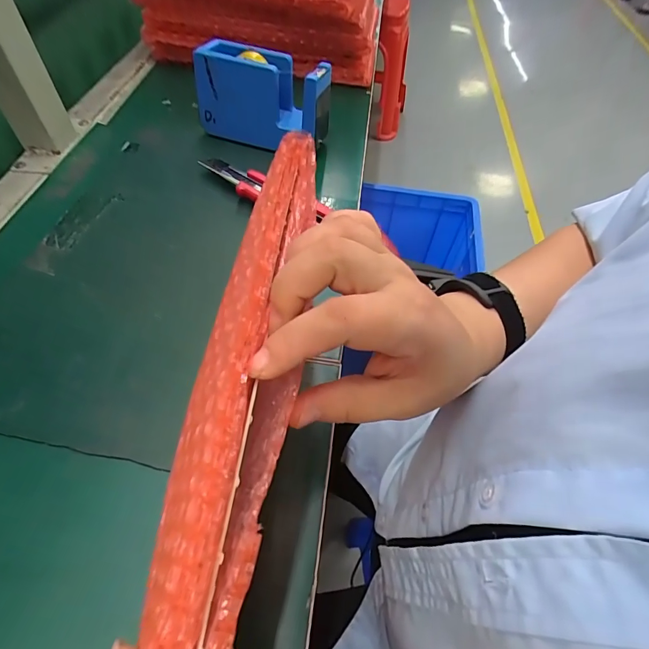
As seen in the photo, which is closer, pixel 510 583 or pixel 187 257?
pixel 510 583

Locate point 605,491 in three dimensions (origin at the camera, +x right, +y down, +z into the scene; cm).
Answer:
(10.0, 5.9, 14.2)

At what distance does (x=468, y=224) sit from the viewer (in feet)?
3.226

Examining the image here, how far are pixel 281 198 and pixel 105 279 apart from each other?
0.179m

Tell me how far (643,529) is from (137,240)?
362 mm

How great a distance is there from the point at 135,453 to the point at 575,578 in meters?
0.222

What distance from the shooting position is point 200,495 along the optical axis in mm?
128

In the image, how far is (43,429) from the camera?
9.46 inches

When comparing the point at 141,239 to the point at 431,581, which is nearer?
the point at 431,581

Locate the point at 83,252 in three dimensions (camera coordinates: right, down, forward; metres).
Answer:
(-0.196, -0.058, 0.323)

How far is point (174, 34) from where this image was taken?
1.611 feet

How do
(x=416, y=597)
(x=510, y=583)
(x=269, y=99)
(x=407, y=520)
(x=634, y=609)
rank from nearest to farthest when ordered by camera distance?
(x=634, y=609) → (x=510, y=583) → (x=416, y=597) → (x=407, y=520) → (x=269, y=99)

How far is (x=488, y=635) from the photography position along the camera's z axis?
0.155 metres

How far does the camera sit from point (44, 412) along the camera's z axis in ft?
0.808

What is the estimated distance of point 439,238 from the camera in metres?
1.073

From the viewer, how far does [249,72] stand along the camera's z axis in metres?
0.366

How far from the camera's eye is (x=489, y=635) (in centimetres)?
15.4

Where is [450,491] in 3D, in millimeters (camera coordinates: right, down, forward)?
(73, 97, 231)

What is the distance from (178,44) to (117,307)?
39.3 centimetres

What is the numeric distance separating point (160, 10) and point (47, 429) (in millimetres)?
505

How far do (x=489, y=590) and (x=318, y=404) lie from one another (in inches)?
3.94

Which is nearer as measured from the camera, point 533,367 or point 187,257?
point 533,367

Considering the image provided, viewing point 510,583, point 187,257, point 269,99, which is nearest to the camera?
point 510,583
